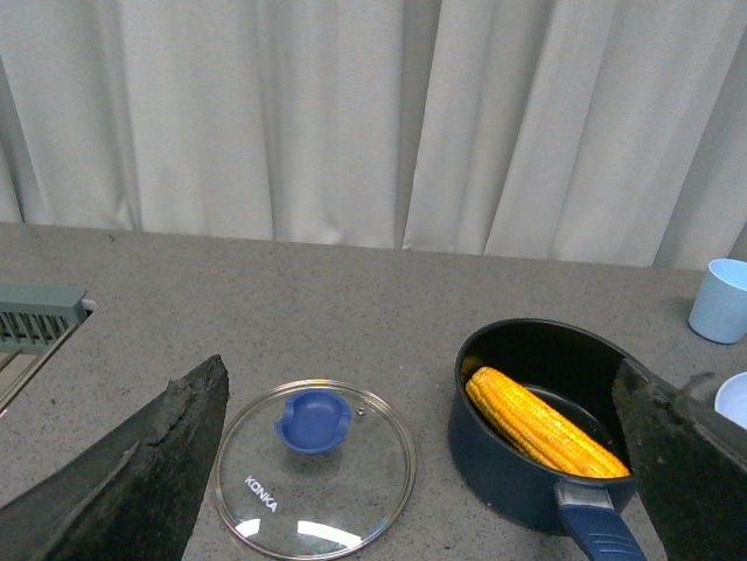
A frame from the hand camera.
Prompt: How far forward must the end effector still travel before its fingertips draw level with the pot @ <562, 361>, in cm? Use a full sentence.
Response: To be level with the pot @ <562, 361>, the gripper must still advance 27.3 cm.

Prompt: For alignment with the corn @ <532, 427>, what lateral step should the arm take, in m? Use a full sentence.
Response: Seen from the wrist camera, the corn @ <532, 427> is offset from the fingertips by 0.119 m right.

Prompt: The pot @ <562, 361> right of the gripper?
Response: Yes

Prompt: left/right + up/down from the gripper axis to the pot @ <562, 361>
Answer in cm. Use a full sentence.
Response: The alignment correction needed for the pot @ <562, 361> in the end effector's frame is 17.2 cm right and 21.8 cm down.

